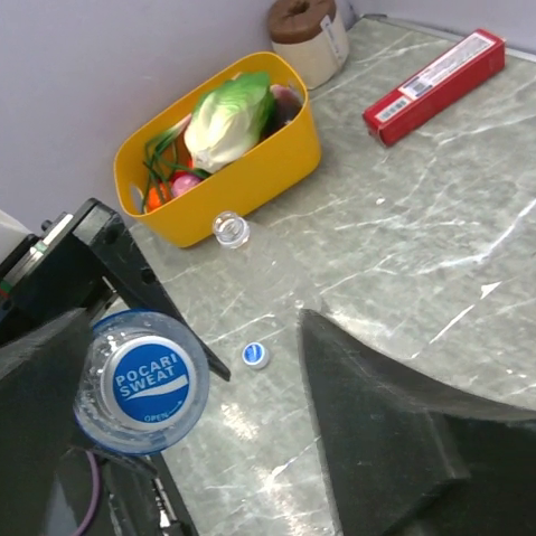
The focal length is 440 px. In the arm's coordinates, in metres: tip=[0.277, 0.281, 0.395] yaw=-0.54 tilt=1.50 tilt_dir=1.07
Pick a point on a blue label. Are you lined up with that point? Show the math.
Blue label: pixel (151, 379)
Where the gripper would land if it went straight down: (394, 487)
Gap right in the image ~ -0.016 m
Gap up in the image ~ -0.016 m (measured in the arm's xy plane; from this camera angle, the point appears above the landing spot)
Image right, in the arm's axes = (cos(yaw), sin(yaw)) = (cos(-0.54), sin(-0.54)) = (0.858, -0.514)
Image up, in the arm's axes = (-sin(yaw), cos(yaw)) = (0.514, 0.858)
Move = gap right * image right + gap up * image up = -0.016 * (0.858, -0.514) + (-0.016) * (0.514, 0.858) = (-0.022, -0.006) m
New position = tip + move = (0.277, 0.281) + (-0.022, -0.006) = (0.255, 0.275) m
Length of the move = sqrt((-0.022)**2 + (-0.006)**2) = 0.023 m
Lined up (within 0.02 m)? 0.023 >= 0.02, so no
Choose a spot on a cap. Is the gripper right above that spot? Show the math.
Cap: pixel (256, 357)
Where the gripper would land if it went straight down: (394, 487)
Gap right in the image ~ -0.128 m
Gap up in the image ~ 0.154 m
Image right, in the arm's axes = (cos(yaw), sin(yaw)) = (cos(-0.54), sin(-0.54)) = (0.858, -0.514)
Image up, in the arm's axes = (-sin(yaw), cos(yaw)) = (0.514, 0.858)
Move = gap right * image right + gap up * image up = -0.128 * (0.858, -0.514) + 0.154 * (0.514, 0.858) = (-0.031, 0.198) m
New position = tip + move = (0.277, 0.281) + (-0.031, 0.198) = (0.246, 0.479) m
Length of the move = sqrt((-0.031)**2 + 0.198**2) = 0.200 m
Lined up (within 0.02 m)? 0.200 >= 0.02, so no
